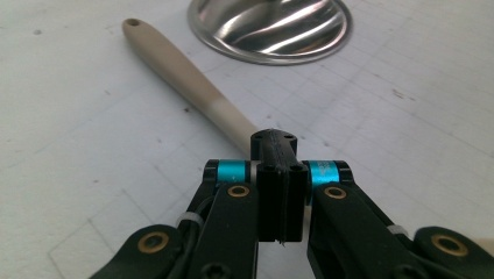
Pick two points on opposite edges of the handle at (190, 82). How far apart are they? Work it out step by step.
True size ≈ 2.0 cm
Opposite edges: (180, 93), (201, 73)
Apparent size = √((201 − 180)² + (93 − 73)²) = 29 px
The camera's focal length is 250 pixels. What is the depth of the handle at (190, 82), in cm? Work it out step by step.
Distance from the camera = focal length × true size / apparent size = 250 × 2.0 / 29 = 17.2 cm
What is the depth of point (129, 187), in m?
0.13
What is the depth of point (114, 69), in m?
0.18
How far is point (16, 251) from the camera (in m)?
0.11
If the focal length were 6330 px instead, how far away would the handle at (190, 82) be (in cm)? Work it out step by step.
Distance from the camera = focal length × true size / apparent size = 6330 × 2.0 / 29 = 436.6 cm
